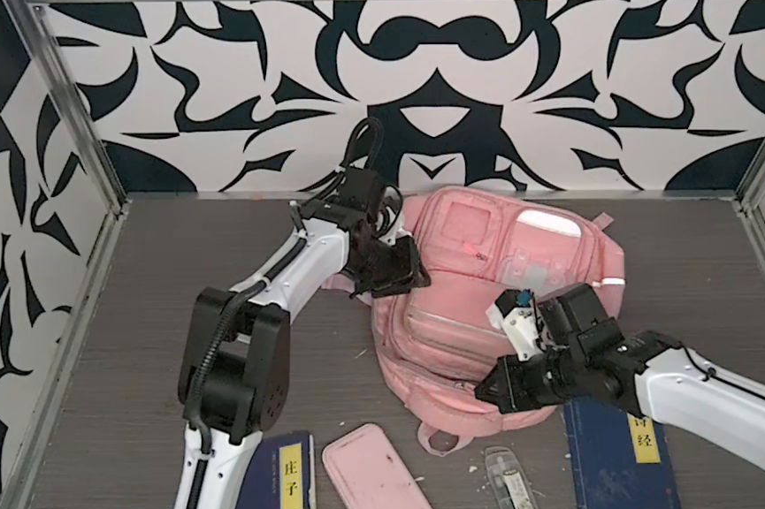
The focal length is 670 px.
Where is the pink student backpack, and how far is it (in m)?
(437, 347), 0.978 m
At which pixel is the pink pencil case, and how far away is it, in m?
(363, 466), 0.893 m
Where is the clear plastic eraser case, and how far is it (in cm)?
(519, 505), 86.6 cm
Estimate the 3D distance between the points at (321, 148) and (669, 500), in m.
0.783
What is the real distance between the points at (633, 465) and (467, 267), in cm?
38.1
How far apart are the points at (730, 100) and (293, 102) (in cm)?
74.3
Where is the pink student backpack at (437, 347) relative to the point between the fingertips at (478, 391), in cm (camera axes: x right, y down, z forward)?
-4.8, -4.6, 9.8
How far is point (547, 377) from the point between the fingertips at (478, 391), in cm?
14.1
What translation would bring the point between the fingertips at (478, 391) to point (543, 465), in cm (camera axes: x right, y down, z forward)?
9.3, 10.7, 3.6
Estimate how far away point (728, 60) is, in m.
1.081
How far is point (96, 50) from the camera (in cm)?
104.5
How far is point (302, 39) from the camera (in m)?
1.041
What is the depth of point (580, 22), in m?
1.026
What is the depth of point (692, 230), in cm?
122.6
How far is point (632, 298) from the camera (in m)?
1.090
